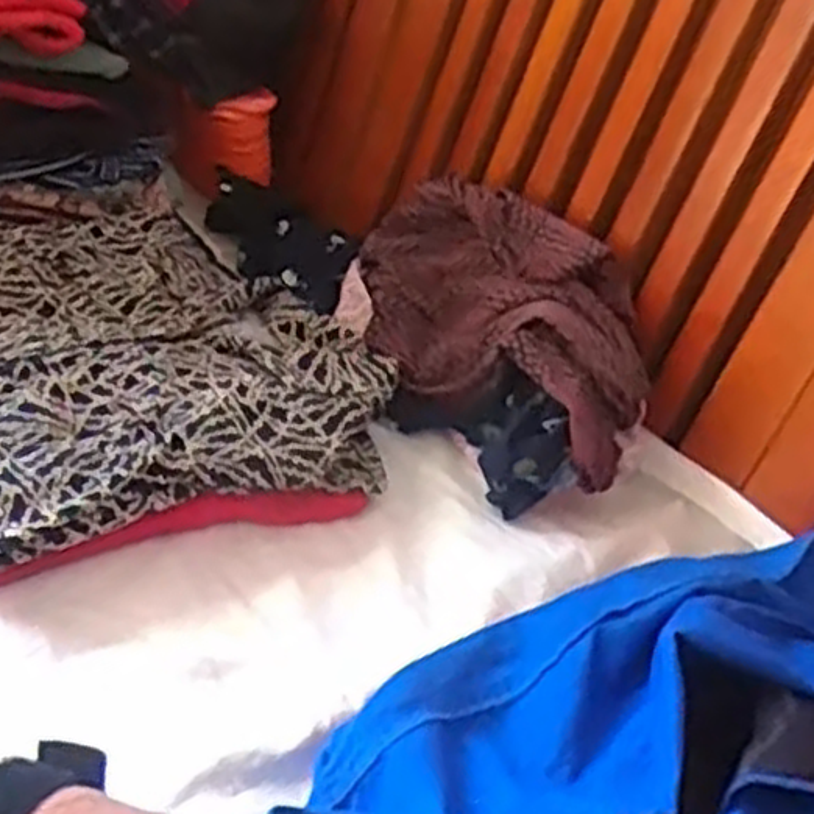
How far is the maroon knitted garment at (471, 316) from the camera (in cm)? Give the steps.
Edge pixels: (366, 237), (647, 399)
True span ~ 24.1 cm
Span in pixels = sqrt((647 - 366)**2 + (399 - 237)**2) = 324 px
Focal length ~ 1110 px
Depth = focal length * true span / span in pixels = 1110 * 24.1 / 324 = 82.6 cm
